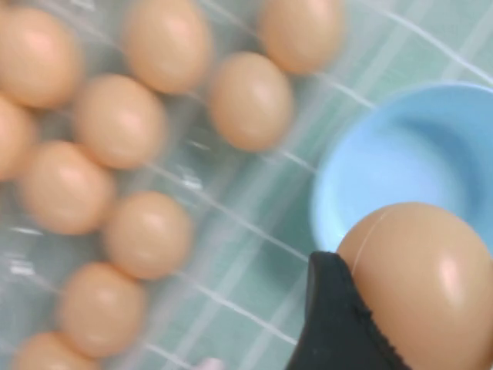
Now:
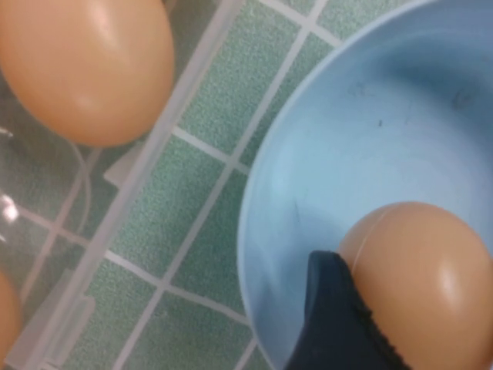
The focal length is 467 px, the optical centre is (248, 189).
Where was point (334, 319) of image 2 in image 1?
on the gripper
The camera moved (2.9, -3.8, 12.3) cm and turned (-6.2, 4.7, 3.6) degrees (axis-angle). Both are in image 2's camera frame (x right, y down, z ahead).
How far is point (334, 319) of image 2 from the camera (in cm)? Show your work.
In image 1: it moves with the camera, so can't triangulate
Depth by eye ≈ 8.1 cm
